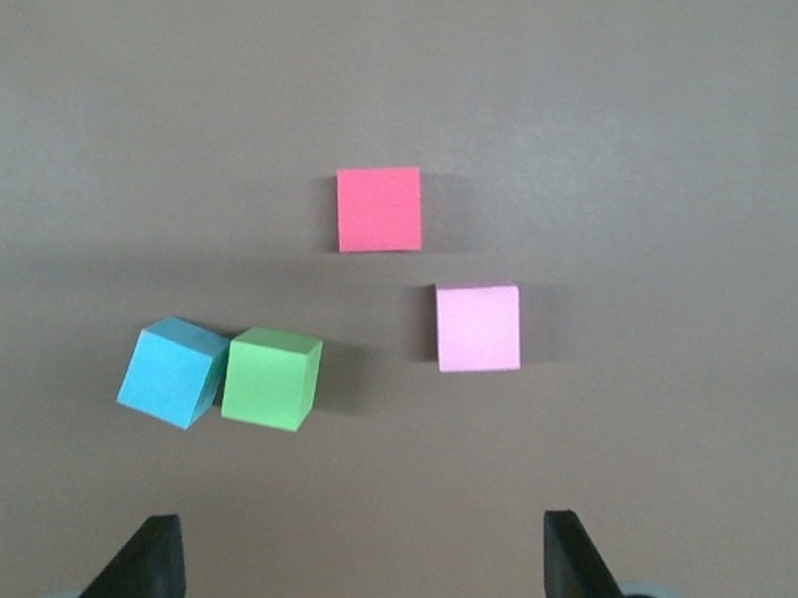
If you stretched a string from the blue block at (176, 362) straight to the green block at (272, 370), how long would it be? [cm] About 7.2 cm
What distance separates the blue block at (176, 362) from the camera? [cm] About 45.9 cm
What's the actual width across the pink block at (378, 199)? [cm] About 6.0 cm
